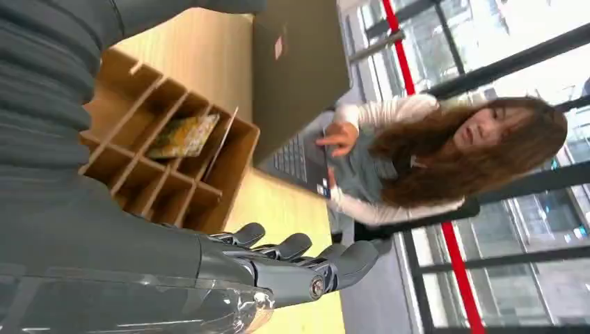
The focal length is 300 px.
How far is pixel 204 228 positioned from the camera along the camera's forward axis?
0.900ft

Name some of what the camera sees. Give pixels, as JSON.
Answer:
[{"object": "card", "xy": [181, 136]}, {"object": "box", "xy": [236, 163]}]

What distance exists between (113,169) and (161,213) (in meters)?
0.056

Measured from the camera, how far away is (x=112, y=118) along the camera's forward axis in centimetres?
31.8

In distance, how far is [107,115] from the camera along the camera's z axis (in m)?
0.315

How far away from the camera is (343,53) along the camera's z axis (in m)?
0.369

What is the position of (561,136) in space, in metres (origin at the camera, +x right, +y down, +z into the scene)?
(0.537, -0.066, 0.602)

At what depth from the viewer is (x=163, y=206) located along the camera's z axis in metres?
0.281

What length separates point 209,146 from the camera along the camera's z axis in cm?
30.3

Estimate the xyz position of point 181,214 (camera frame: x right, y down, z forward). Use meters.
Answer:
(-0.098, 0.039, 0.257)

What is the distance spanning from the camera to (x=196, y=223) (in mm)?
288

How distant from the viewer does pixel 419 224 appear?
3.804 ft
